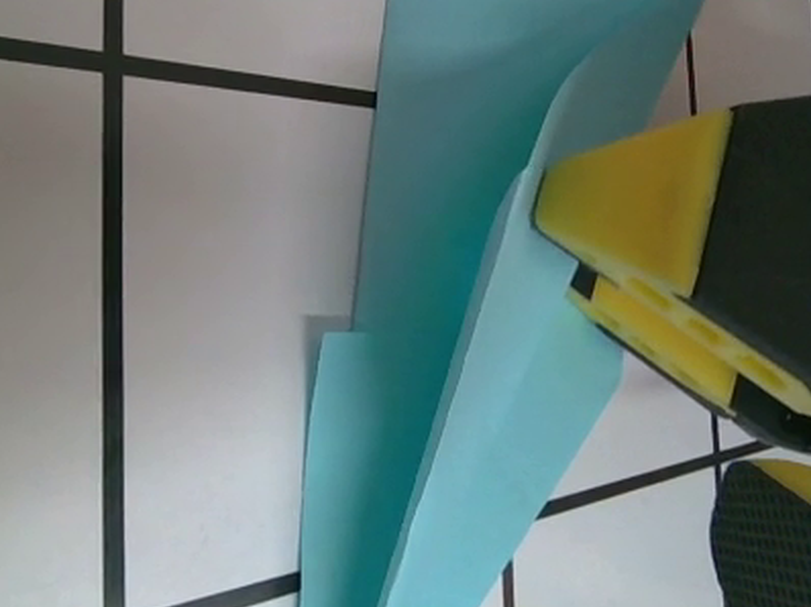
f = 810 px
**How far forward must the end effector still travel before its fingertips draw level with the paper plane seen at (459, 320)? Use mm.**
90 mm or so.

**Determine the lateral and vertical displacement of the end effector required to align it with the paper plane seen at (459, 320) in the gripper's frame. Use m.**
It's 0.033 m right and 0.038 m down.

